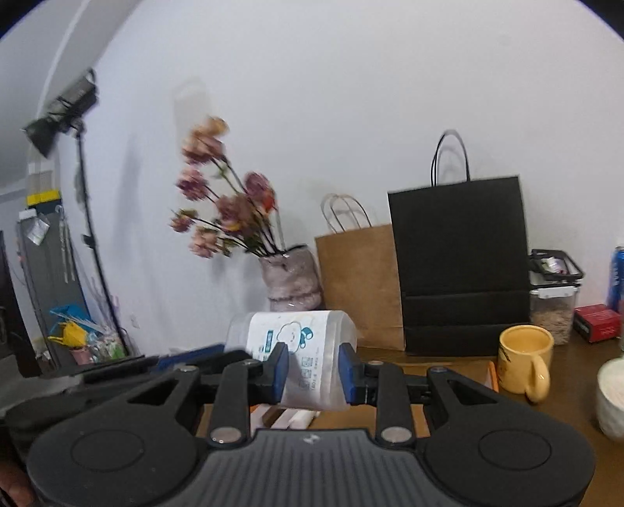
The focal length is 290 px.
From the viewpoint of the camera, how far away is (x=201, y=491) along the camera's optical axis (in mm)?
38

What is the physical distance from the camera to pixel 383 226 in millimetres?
584

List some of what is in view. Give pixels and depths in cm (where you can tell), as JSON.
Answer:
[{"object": "red box", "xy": [596, 321]}, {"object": "yellow mug", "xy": [526, 358], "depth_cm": 32.9}, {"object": "white cup", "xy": [610, 397]}, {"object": "clear storage box", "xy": [553, 296]}]

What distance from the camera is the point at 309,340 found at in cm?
14.5

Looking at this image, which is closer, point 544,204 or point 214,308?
point 544,204

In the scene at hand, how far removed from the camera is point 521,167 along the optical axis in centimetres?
44.3

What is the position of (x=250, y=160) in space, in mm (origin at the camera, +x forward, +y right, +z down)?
(767, -181, -345)

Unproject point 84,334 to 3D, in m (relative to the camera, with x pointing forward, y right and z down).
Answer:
(1.728, -1.804, 0.422)

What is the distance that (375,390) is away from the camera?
0.093 metres

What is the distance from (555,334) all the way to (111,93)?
209.9cm

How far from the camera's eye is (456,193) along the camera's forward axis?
444mm

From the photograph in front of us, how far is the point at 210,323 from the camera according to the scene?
1089 mm

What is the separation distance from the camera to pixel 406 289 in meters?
0.544

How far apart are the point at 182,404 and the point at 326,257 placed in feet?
2.086

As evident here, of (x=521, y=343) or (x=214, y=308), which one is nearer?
(x=521, y=343)

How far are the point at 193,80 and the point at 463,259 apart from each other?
101.9 centimetres

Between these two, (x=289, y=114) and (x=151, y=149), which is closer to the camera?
(x=289, y=114)

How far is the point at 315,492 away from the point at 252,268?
2.846 ft
